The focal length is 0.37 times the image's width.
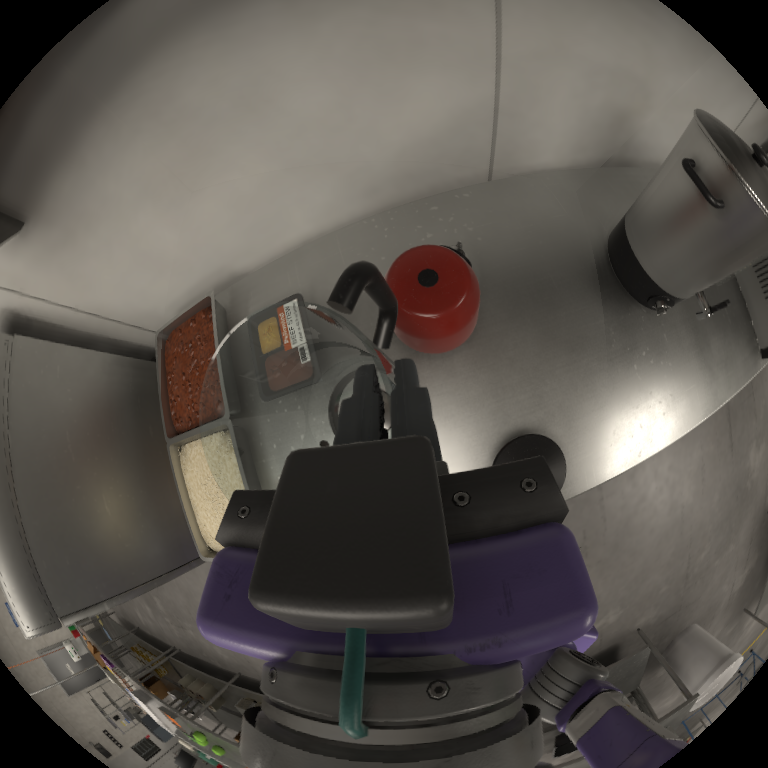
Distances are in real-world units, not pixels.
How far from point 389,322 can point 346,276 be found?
0.311ft

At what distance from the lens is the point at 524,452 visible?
0.447 m

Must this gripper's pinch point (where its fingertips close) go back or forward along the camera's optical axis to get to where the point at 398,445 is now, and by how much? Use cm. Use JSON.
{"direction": "back", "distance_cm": 10.4}

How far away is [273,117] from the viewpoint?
0.978 ft

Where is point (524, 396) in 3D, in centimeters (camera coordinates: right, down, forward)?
(25.8, 2.3, 47.9)

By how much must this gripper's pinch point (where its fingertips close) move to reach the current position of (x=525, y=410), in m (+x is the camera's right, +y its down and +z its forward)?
(0.257, 0.049, 0.318)

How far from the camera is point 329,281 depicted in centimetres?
58.4

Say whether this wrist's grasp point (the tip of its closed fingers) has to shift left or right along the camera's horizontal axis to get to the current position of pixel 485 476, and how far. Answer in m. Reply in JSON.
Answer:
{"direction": "right", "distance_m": 0.023}

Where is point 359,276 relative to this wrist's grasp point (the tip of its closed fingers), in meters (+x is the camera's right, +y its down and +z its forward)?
(-0.018, -0.066, 0.009)

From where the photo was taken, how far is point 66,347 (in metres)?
0.449

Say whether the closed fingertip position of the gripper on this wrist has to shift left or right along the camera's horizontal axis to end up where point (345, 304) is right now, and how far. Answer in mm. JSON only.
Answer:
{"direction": "left", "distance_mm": 26}

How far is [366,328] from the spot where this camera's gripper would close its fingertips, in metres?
0.414

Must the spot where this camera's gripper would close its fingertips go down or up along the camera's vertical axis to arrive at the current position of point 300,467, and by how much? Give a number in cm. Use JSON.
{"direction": "down", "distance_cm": 1.7}

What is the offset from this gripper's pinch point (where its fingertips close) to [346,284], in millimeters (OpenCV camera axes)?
(-26, -60, 7)

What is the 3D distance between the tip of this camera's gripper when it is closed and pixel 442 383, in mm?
371

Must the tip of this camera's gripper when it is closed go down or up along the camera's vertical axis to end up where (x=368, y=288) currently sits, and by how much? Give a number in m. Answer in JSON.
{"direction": "up", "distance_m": 0.067}

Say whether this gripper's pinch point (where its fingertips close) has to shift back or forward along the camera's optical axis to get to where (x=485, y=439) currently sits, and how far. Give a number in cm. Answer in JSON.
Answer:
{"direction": "forward", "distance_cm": 33.0}

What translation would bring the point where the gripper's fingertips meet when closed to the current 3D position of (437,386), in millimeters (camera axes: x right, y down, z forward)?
(95, 5, 358)
